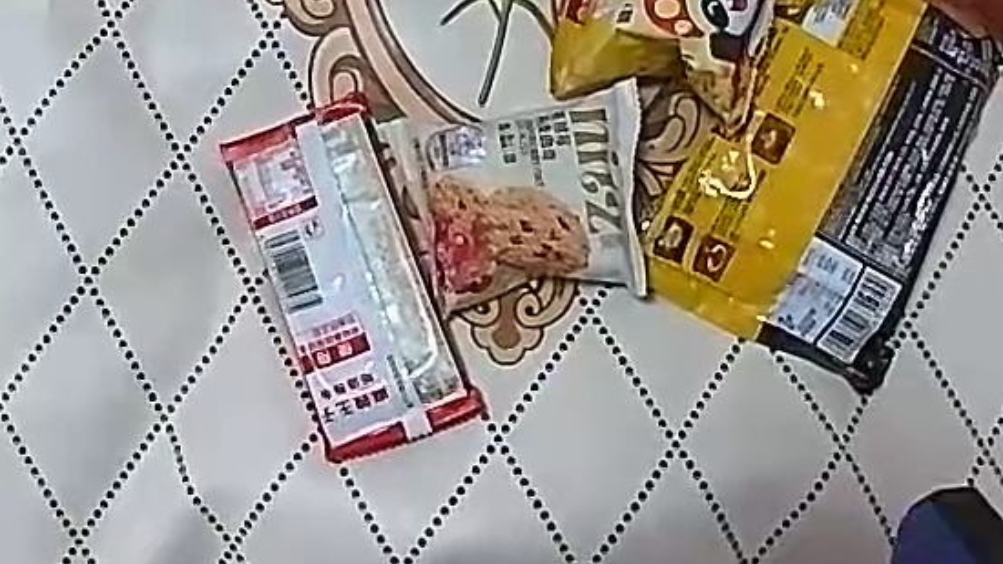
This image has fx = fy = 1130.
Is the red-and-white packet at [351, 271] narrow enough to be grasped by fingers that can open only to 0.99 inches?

No.

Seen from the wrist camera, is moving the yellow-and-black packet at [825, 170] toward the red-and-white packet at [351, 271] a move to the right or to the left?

Left.

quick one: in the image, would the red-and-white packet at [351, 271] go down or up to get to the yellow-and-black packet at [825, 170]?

Up.

